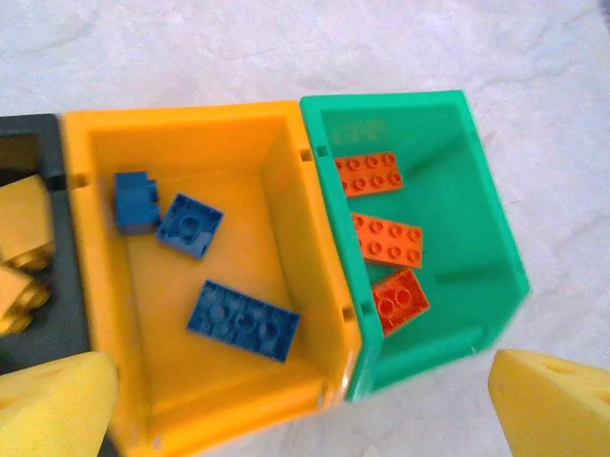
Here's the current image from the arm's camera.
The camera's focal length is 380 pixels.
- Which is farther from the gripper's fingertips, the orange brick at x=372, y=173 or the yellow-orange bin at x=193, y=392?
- The orange brick
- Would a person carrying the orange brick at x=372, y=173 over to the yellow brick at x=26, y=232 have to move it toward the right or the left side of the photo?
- Left
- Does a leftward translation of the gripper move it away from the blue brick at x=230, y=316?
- No
